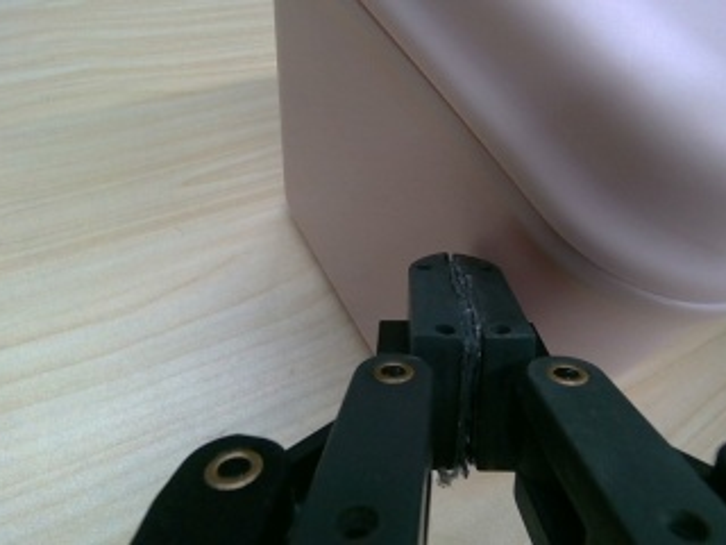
Figure out whether the spot at 554,153 or the pink wall at 382,205 is nearer the camera.
The spot at 554,153.
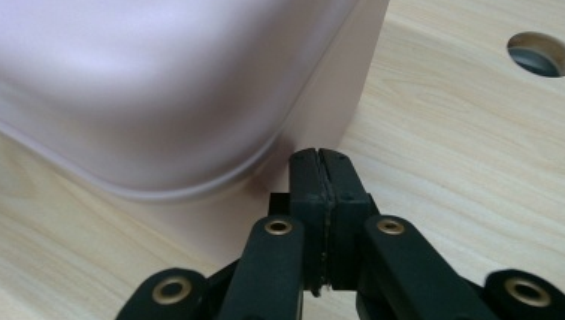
Figure out whether the spot at 241,147 or the spot at 552,189 is nearer the camera.
The spot at 241,147.
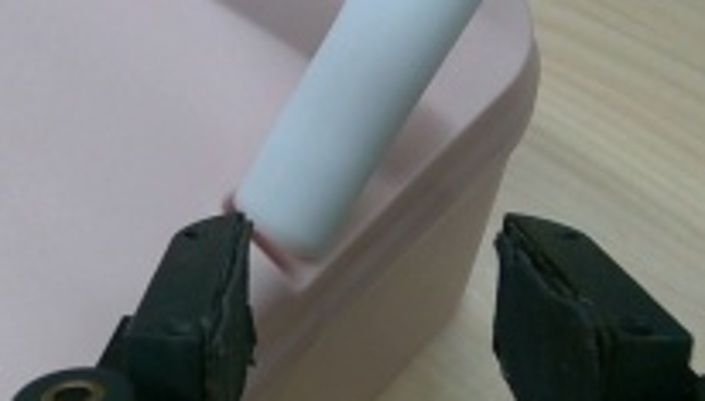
Figure out whether the spot at 583,80 or the spot at 590,269 is nearer the camera.
The spot at 590,269.
